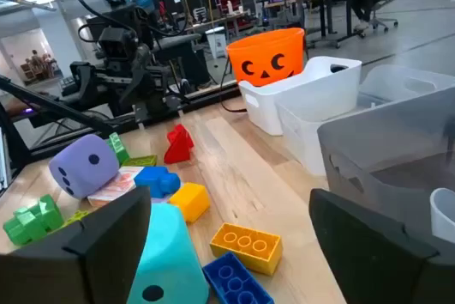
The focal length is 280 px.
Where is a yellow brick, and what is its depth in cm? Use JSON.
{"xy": [190, 197], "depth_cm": 34.6}
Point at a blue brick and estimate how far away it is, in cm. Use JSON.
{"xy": [236, 286], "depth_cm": 23.4}
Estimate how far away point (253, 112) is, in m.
0.55
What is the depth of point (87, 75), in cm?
50.7
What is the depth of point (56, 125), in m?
0.83
